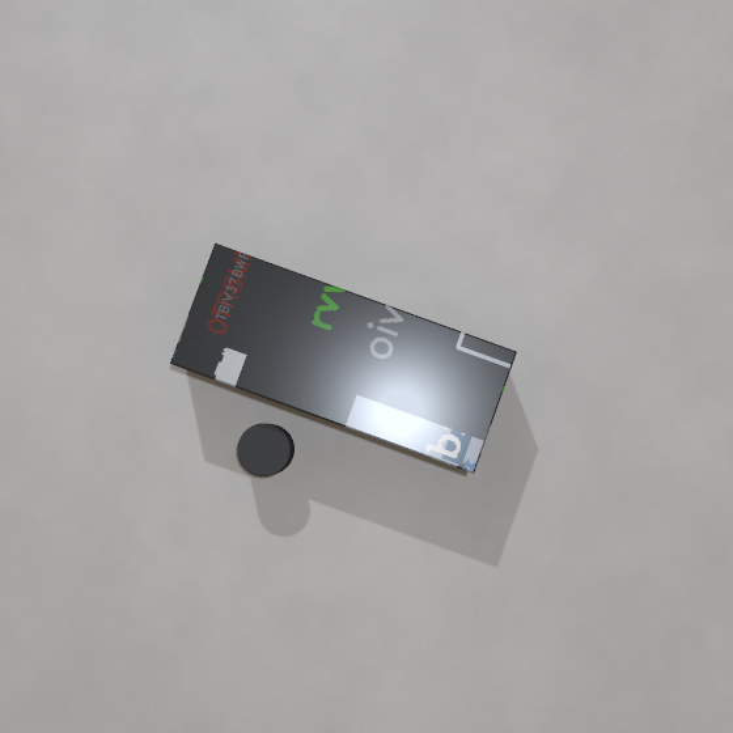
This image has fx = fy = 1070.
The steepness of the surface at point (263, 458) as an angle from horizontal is 0°.
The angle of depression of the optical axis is 86°.
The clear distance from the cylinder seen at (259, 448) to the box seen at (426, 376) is 1.0 centimeters.
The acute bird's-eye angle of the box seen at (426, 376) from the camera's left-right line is 20°.
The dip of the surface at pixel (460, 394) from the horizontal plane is 0°.
